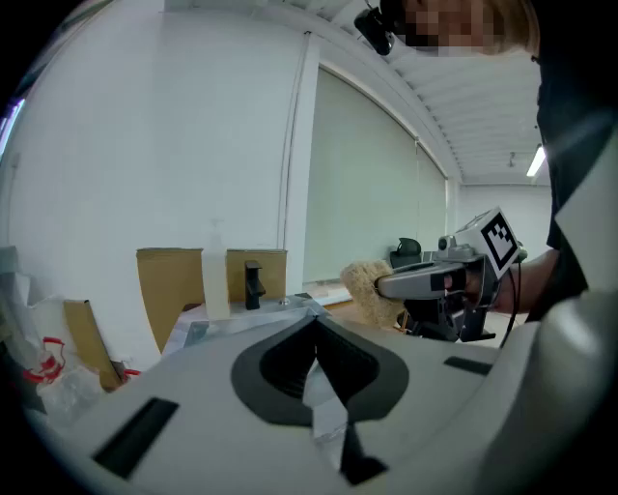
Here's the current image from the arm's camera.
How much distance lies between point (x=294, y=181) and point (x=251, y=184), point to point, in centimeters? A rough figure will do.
19 centimeters
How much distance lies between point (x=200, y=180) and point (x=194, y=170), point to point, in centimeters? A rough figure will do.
5 centimeters
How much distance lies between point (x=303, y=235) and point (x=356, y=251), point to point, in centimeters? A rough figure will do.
65 centimeters
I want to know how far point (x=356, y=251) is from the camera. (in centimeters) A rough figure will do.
117 centimeters
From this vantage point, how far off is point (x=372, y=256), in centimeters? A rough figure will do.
127 centimeters
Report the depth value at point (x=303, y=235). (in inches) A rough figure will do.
27 inches
